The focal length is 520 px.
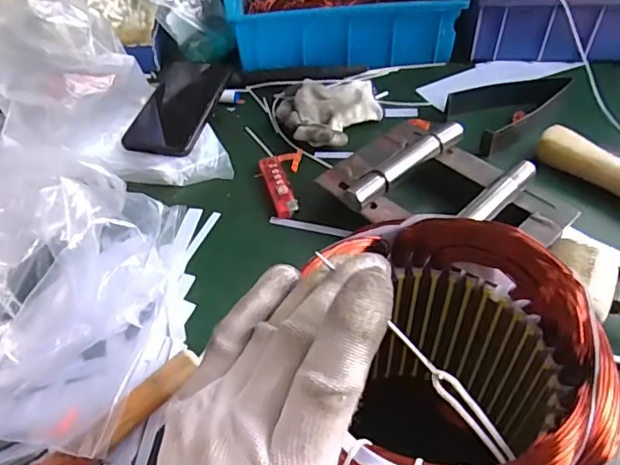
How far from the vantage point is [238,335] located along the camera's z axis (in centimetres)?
19.9

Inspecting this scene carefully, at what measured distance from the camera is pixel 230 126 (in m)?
0.606

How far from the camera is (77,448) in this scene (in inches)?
13.10

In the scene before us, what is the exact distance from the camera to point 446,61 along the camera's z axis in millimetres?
682

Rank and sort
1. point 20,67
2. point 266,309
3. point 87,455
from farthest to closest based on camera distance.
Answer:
point 20,67 → point 87,455 → point 266,309

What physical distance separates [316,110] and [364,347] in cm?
47.2

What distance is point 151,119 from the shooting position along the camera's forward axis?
62.6cm

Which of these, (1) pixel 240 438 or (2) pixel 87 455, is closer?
(1) pixel 240 438

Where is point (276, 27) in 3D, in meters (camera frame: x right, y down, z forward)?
(-0.040, -0.249, 0.635)

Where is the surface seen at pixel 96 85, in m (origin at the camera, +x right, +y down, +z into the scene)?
(-0.197, -0.135, 0.480)

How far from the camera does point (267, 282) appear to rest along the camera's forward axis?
20.5cm

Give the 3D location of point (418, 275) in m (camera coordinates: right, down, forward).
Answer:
(0.057, 0.023, 0.272)

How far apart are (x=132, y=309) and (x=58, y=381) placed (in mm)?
81

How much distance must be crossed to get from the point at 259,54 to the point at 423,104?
0.213 metres

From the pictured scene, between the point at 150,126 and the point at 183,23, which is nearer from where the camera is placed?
the point at 150,126

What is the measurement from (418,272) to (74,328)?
0.757ft

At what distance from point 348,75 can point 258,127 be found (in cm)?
14.7

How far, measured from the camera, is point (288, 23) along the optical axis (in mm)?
632

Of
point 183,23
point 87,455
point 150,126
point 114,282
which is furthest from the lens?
point 183,23

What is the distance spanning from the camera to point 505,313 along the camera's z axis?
25.7cm

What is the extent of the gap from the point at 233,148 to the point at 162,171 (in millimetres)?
83

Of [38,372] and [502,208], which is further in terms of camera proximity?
[502,208]

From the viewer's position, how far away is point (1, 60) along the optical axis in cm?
47.5
